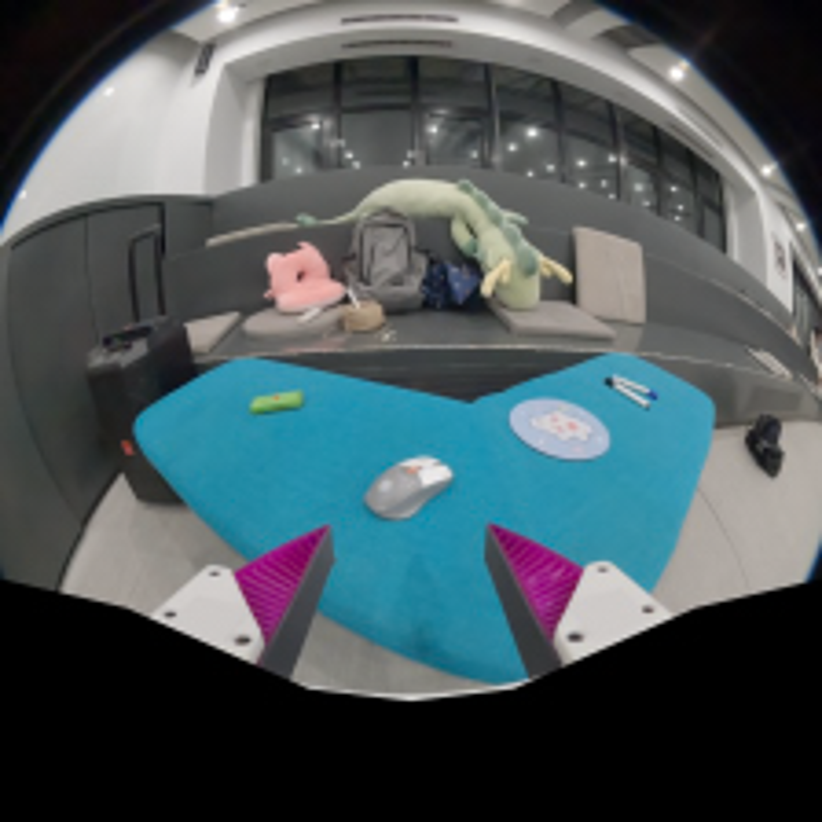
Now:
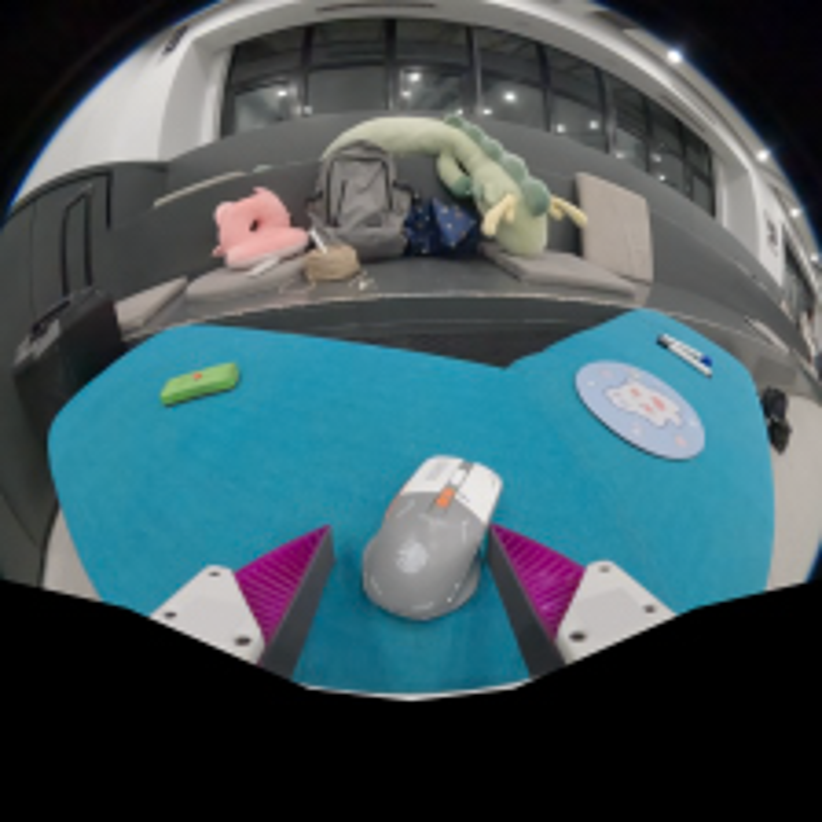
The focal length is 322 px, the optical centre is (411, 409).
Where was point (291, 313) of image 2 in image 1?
[333, 357]
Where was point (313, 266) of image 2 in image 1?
[349, 319]
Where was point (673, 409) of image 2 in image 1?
[585, 430]
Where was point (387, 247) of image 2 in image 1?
[408, 303]
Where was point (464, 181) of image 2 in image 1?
[472, 243]
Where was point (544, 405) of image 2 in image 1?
[483, 425]
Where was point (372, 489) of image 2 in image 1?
[377, 459]
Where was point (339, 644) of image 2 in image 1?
[353, 518]
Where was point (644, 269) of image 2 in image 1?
[636, 312]
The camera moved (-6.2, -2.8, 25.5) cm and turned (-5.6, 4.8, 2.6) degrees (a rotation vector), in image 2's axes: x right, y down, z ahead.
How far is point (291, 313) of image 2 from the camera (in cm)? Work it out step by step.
Match in image 1: (333, 357)
Lens distortion: too large to triangulate
Depth ≈ 62.9 cm
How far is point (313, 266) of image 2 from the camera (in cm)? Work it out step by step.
Match in image 1: (349, 319)
Lens distortion: too large to triangulate
Depth ≈ 76.0 cm
